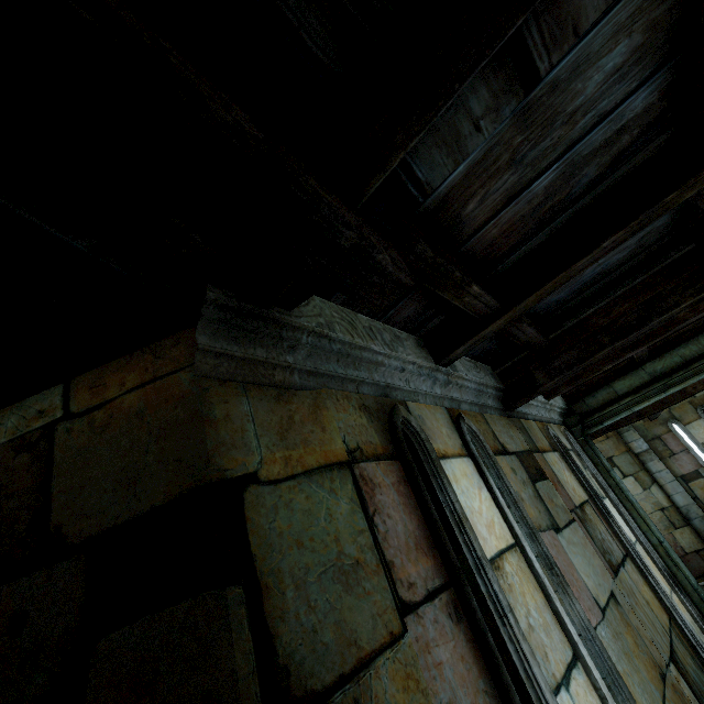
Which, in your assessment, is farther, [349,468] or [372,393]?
[372,393]

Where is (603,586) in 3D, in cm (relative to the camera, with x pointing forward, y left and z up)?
(301, -215, -201)

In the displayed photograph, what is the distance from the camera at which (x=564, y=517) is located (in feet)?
11.1

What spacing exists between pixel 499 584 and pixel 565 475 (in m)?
2.97

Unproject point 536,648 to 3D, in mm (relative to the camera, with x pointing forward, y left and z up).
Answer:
(1886, -987, -1588)

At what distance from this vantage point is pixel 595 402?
6.12m

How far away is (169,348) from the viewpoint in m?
1.69

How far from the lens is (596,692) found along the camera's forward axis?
2.01 m

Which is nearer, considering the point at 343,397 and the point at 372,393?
the point at 343,397

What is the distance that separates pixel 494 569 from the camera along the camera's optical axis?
2.06 m

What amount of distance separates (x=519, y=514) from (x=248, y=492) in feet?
7.42

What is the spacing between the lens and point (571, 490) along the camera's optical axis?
4082 millimetres

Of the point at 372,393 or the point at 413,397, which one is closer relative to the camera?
the point at 372,393

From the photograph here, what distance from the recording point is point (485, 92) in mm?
1292

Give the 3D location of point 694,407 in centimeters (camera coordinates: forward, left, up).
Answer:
(1166, -1135, -184)

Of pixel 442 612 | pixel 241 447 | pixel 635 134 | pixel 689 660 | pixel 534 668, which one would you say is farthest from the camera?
pixel 689 660

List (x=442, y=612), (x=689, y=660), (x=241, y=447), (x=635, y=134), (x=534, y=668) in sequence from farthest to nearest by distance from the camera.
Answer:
1. (x=689, y=660)
2. (x=635, y=134)
3. (x=534, y=668)
4. (x=442, y=612)
5. (x=241, y=447)

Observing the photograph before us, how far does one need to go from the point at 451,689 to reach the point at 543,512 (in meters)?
2.18

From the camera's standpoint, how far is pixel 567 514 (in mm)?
3490

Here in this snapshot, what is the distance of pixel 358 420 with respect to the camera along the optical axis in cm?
203

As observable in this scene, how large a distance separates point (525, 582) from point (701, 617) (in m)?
4.45

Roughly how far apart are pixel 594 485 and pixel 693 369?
245 cm

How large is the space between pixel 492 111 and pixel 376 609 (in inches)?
78.3
